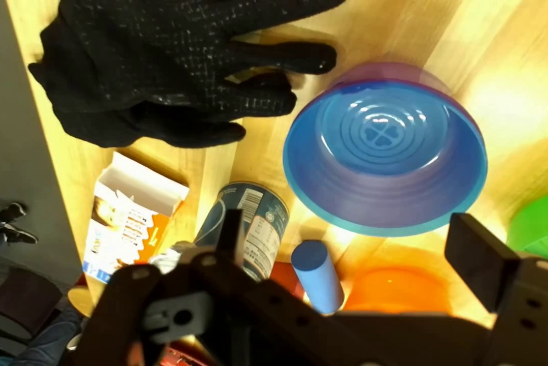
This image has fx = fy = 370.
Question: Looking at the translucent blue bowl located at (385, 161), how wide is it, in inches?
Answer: Edge to edge, the translucent blue bowl located at (385, 161) spans 4.6 inches.

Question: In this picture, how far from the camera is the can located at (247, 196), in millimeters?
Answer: The can located at (247, 196) has a depth from the camera of 336 millimeters.

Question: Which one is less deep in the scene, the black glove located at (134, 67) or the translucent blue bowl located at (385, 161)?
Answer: Between the black glove located at (134, 67) and the translucent blue bowl located at (385, 161), the one that comes first in depth is the black glove.

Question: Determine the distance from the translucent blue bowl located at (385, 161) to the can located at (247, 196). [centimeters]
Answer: Measured point to point, the translucent blue bowl located at (385, 161) and the can located at (247, 196) are 12.6 centimeters apart.

